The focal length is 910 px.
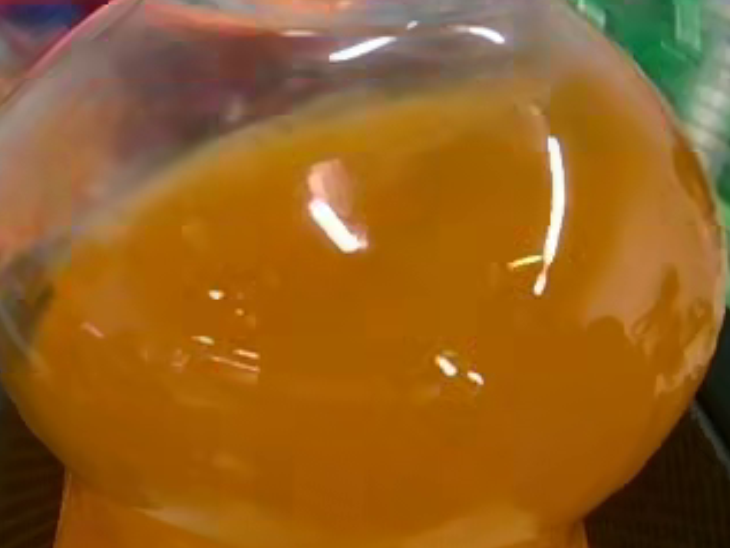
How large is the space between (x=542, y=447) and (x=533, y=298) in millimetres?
10

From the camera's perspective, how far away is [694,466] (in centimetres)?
7.4

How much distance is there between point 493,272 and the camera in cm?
6.3

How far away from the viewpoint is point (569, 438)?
0.216 feet

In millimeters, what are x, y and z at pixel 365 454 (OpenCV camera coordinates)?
(0, 12, 63)

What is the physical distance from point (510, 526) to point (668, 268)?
0.85 inches

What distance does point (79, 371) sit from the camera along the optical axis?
0.06 m

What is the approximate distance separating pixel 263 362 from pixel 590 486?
2.6 centimetres

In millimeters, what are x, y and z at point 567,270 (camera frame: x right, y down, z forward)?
(13, 0, 64)

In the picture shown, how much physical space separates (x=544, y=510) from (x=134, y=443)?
30 millimetres

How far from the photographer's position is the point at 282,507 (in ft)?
0.21

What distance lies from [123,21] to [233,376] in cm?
3.0

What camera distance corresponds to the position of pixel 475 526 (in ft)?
0.22

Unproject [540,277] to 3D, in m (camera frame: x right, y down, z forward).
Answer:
(0.011, 0.000, 0.063)

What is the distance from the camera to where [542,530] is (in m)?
0.07

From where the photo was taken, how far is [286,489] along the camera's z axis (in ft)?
0.21

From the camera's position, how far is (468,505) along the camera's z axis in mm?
66
